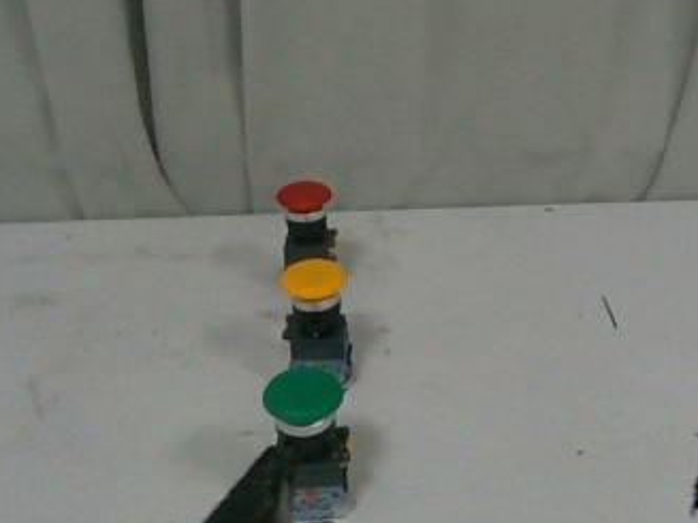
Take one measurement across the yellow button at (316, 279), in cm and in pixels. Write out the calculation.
Actual span ≈ 3.5 cm
Edges: (286, 290), (343, 271)
Apparent span = sqrt((343 - 286)^2 + (290 - 271)^2) = 60 px
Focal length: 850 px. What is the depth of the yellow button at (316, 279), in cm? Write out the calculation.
Distance = focal length * actual span / apparent span = 850 * 3.5 / 60 = 49.6 cm
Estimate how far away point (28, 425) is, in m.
0.50
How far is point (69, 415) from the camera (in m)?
0.51
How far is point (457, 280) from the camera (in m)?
0.63
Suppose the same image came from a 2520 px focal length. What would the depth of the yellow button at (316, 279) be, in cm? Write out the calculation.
Distance = focal length * actual span / apparent span = 2520 * 3.5 / 60 = 147.0 cm
